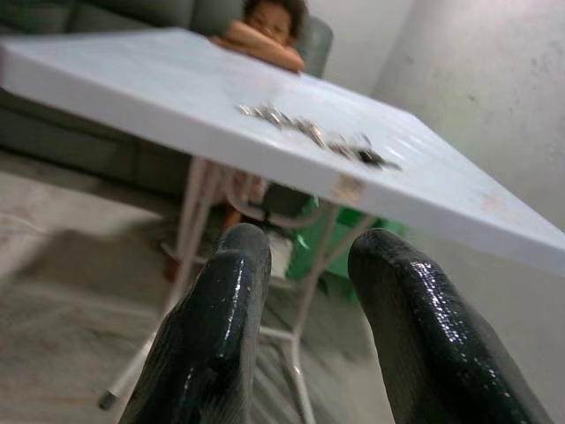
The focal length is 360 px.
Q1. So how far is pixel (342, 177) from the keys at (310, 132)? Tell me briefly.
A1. The distance from pixel (342, 177) to the keys at (310, 132) is 10.3 centimetres.

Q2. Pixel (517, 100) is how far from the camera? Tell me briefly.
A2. The depth of pixel (517, 100) is 102.5 centimetres.

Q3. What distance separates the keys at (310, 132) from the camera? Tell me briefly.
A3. From the lens, the keys at (310, 132) is about 47.7 centimetres away.

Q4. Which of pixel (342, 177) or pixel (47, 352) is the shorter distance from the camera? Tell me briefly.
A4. Of pixel (342, 177) and pixel (47, 352), the one in front from the camera's view is pixel (342, 177).

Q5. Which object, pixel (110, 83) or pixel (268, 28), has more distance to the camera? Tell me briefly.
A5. Comparing pixel (268, 28) and pixel (110, 83), the more distant object is pixel (268, 28).

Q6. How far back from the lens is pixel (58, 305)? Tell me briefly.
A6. In camera coordinates, pixel (58, 305) has a depth of 92.4 centimetres.

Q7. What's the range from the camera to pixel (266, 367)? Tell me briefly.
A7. The distance between the lens and pixel (266, 367) is 99.6 centimetres.

